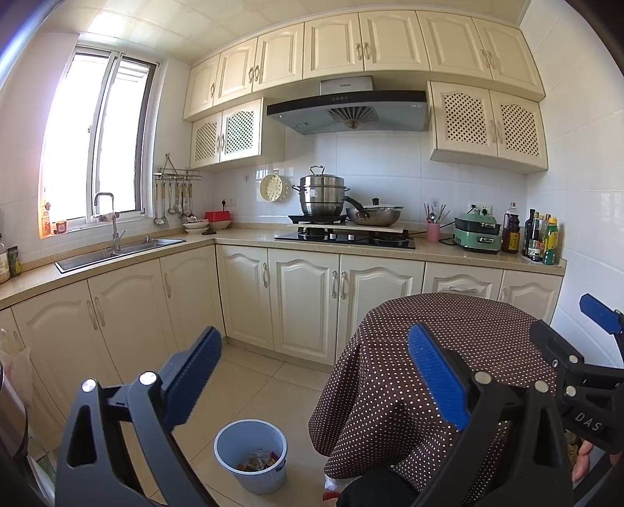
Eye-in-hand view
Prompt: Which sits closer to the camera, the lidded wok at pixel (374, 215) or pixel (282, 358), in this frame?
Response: The lidded wok at pixel (374, 215)

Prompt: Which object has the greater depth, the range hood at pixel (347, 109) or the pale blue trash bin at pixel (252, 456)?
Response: The range hood

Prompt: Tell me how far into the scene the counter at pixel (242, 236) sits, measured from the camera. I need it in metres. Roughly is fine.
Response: 1.45 m

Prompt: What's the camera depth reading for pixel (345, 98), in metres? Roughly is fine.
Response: 1.01 m

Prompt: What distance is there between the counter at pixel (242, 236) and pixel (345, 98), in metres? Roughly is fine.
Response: 1.01 m

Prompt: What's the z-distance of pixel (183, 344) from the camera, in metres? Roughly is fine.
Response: 1.20 m

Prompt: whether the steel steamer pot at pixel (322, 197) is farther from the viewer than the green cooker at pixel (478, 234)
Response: Yes

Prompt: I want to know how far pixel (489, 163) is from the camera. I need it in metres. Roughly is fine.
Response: 1.08 m

